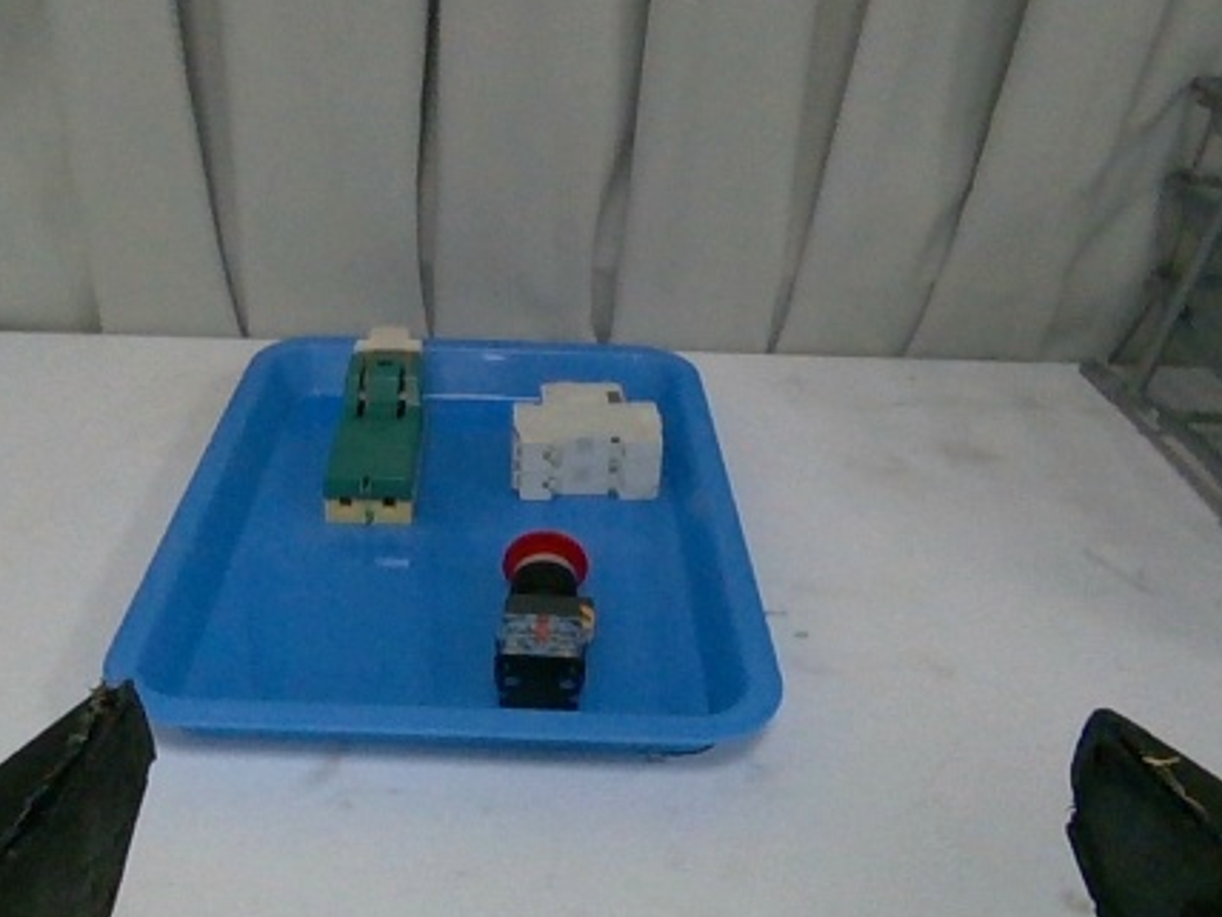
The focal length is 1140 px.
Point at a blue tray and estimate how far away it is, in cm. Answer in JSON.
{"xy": [292, 618], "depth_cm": 51.7}
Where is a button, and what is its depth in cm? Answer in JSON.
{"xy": [546, 624], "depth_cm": 46.2}
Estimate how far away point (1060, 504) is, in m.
0.610
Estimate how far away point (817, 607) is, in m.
0.533
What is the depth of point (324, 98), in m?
0.658
